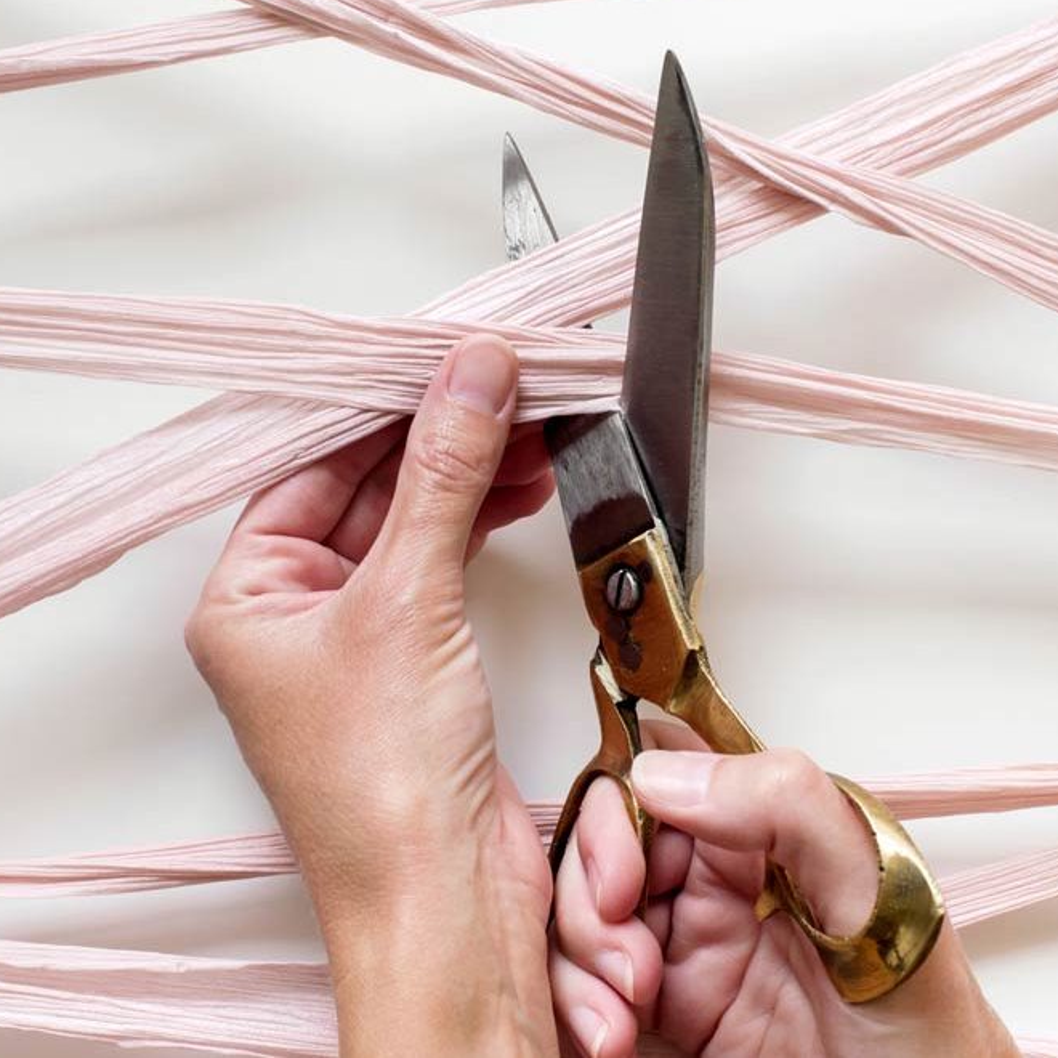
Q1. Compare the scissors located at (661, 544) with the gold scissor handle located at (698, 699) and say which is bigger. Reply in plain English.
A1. Size-wise, of the scissors located at (661, 544) and the gold scissor handle located at (698, 699), the bigger one is the scissors.

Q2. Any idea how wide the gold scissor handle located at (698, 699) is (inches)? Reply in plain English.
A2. Width-wise, the gold scissor handle located at (698, 699) comes in at 2.2in.

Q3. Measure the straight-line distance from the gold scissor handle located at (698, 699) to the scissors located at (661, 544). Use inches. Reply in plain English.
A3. Measured in 3D, the distance from the gold scissor handle located at (698, 699) to the scissors located at (661, 544) is 1.5in.

